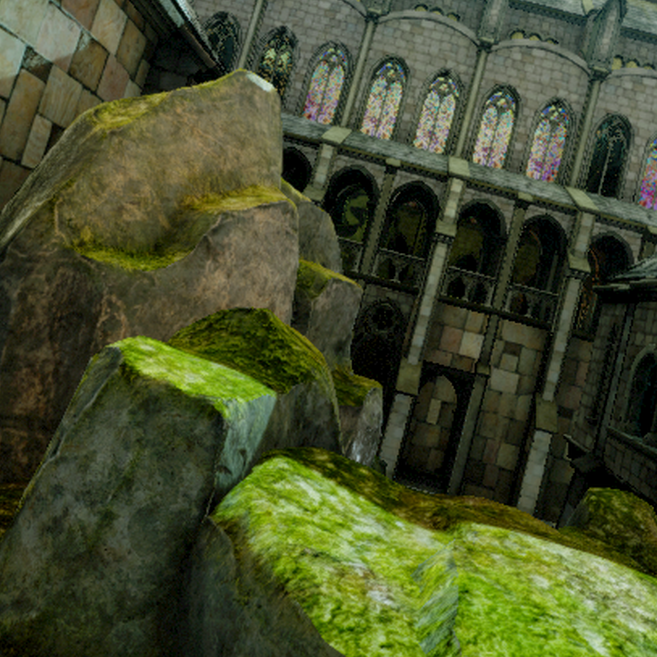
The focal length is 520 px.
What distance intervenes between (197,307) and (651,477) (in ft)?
31.2

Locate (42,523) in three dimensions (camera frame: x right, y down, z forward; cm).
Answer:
(-124, 83, 257)

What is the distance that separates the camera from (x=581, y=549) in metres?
2.78

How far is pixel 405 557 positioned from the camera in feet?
7.60

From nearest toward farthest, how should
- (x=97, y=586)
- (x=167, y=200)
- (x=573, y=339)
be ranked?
1. (x=97, y=586)
2. (x=167, y=200)
3. (x=573, y=339)

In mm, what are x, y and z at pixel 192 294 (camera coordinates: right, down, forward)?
(-1206, -345, 4830)

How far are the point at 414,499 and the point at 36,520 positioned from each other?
1803 millimetres

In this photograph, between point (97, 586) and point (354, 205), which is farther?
point (354, 205)

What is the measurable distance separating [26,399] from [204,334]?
158 centimetres

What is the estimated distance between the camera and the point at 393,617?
1873 mm

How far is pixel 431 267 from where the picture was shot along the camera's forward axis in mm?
22029

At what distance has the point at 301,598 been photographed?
1881 millimetres

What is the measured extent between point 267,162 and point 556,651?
5784mm

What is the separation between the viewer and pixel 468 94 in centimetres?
2451

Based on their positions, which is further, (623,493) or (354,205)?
(354,205)

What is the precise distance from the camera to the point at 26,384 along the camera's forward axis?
4.22 metres

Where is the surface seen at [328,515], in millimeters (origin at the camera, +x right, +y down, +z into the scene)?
(16, 812, 2456)

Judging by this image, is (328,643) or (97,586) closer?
(328,643)

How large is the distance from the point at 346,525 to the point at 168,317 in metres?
2.81

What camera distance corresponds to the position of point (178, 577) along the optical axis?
241cm

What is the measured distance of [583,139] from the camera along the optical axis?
24.0 metres

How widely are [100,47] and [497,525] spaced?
737cm

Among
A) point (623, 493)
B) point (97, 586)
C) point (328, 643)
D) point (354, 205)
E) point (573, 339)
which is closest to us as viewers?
point (328, 643)
